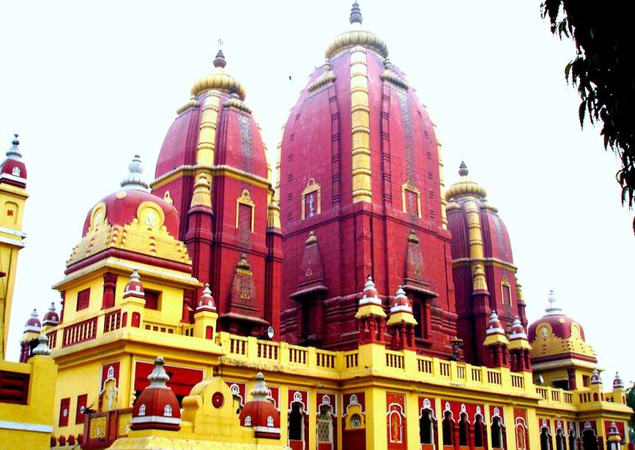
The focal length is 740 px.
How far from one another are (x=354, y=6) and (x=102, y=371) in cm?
2085

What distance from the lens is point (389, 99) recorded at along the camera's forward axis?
2934 cm

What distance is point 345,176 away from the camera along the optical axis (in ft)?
91.7

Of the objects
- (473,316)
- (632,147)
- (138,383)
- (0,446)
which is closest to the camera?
(632,147)

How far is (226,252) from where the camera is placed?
2377cm

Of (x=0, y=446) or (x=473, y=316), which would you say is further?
(x=473, y=316)

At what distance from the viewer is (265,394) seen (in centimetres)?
1541

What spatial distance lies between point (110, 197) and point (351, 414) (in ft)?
30.9

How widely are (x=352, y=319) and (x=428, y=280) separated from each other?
4123mm

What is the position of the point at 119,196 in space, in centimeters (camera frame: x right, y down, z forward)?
(-538, -77, 2017)

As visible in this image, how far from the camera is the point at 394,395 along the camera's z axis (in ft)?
72.8

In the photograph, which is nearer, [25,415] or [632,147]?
[632,147]

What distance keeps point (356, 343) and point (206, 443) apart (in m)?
11.0

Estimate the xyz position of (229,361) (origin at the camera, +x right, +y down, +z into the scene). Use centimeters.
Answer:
(-235, 362, 1969)

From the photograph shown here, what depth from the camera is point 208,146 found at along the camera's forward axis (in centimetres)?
2516

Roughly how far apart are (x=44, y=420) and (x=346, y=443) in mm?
11407

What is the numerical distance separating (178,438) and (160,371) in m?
1.31

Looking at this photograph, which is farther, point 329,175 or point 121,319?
point 329,175

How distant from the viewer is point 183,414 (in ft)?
47.2

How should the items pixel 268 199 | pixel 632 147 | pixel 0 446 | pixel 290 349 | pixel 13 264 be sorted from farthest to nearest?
pixel 268 199 → pixel 290 349 → pixel 13 264 → pixel 0 446 → pixel 632 147

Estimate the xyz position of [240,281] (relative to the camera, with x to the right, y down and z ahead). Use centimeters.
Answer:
(-244, 181, 2358)

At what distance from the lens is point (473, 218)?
35000 millimetres

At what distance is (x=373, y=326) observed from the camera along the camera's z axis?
72.5 ft
